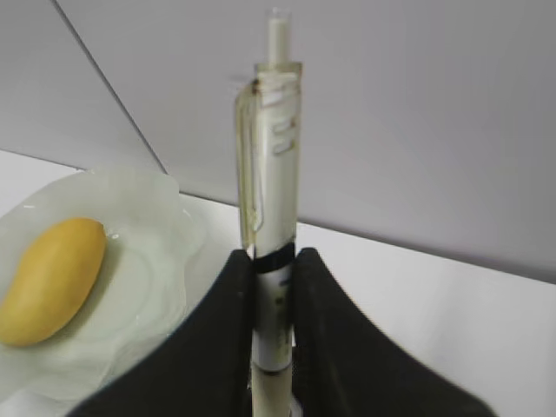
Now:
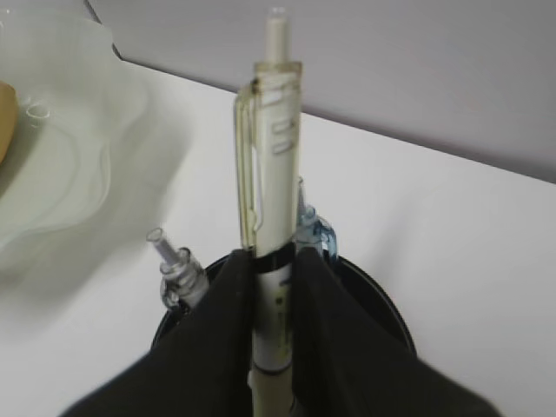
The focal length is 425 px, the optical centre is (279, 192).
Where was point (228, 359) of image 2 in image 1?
on the gripper
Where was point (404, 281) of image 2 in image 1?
hidden
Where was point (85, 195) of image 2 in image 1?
[159, 305]
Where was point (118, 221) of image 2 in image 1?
hidden
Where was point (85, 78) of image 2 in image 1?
[156, 213]
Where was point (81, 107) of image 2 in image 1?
[151, 234]
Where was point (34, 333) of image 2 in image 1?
hidden
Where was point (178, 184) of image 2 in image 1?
hidden
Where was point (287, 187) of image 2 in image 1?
moved
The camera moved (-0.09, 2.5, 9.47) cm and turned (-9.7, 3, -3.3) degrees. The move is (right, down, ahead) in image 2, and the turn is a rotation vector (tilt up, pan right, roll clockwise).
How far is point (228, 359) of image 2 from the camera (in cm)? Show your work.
Match in image 1: it moves with the camera, so can't triangulate
Depth by eye: about 7.1 cm
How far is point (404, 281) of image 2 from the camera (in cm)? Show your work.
Match in image 1: hidden, so can't triangulate
Depth by eye: about 22.4 cm
